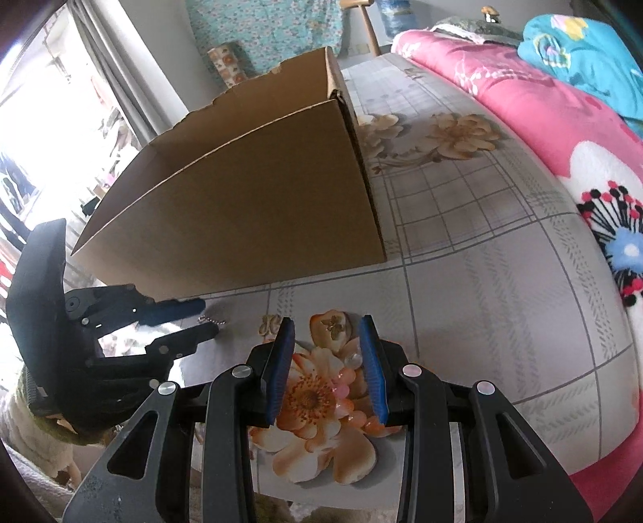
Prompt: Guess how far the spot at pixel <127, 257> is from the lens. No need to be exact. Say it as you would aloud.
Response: one hundred forty-eight millimetres

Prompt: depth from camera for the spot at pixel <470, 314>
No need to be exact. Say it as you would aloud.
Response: one hundred nineteen millimetres

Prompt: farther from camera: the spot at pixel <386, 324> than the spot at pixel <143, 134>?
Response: no

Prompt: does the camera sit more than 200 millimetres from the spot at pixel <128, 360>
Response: no

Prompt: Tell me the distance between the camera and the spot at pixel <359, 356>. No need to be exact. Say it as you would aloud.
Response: one hundred thirty-five millimetres

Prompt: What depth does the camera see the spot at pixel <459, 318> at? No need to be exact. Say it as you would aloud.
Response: one hundred twenty-one millimetres

